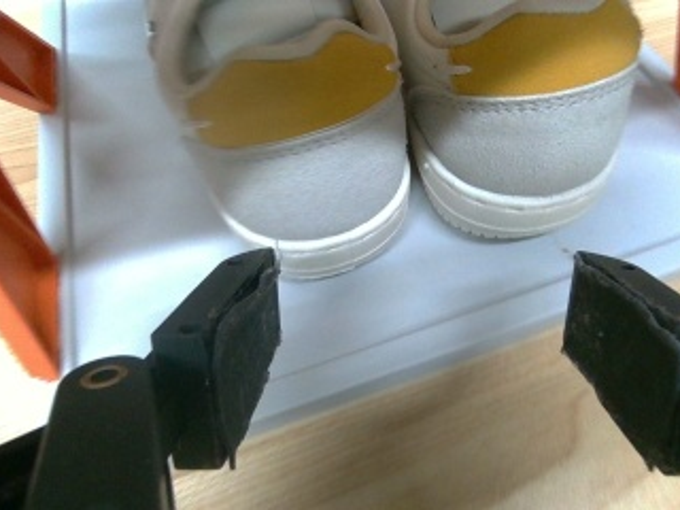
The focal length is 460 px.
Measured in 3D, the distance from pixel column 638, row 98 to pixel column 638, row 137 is 21 millimetres.
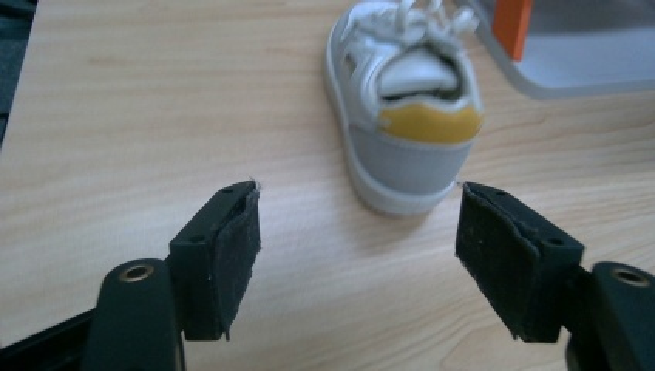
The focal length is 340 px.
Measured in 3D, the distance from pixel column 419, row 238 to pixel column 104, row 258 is 161 millimetres.
